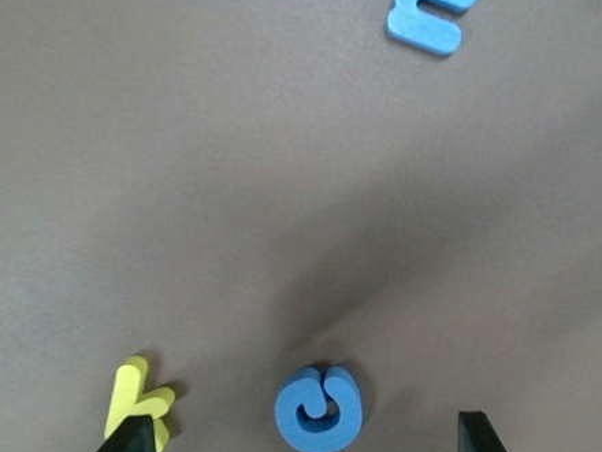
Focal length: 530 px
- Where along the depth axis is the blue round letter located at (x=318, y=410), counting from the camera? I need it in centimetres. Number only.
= 18.9
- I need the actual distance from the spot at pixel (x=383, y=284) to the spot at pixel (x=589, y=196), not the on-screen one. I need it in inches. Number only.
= 3.0
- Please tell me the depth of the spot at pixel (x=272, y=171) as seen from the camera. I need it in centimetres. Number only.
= 18.1
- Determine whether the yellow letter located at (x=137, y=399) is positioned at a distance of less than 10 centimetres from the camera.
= No
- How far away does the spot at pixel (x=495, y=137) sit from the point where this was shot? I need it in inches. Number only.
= 6.8
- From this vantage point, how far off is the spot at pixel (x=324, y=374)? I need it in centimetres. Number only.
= 19.2
